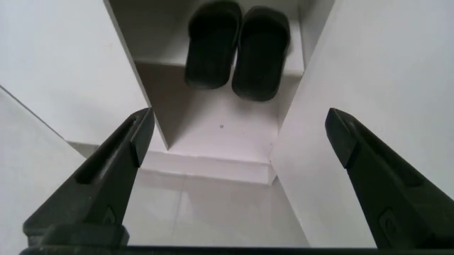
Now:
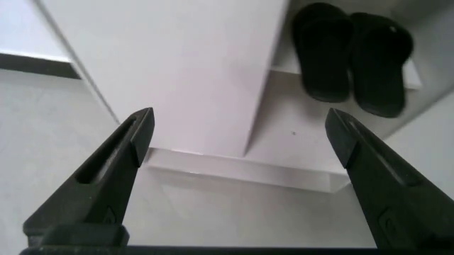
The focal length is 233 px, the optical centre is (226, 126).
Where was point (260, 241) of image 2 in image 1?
[194, 234]
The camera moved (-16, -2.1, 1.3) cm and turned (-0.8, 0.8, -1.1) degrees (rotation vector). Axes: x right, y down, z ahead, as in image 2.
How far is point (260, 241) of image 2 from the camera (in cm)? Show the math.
Same point in image 1: (194, 234)
Lens distortion: small
With the camera's turn undone = (194, 234) rotated by (0.8, -0.8, 1.1) degrees = (189, 230)
Shift in x = 189 − 260 = -71 px
Pixels from centre = 189 − 226 = -37 px
Depth = (focal length × move right − pixels from centre × move ahead) / shift = (233 × (-16) − (-37) × 1.3) / (-71) = (-3728 − (-48.1)) / (-71) = -3679.9 / (-71) = 51.8 cm
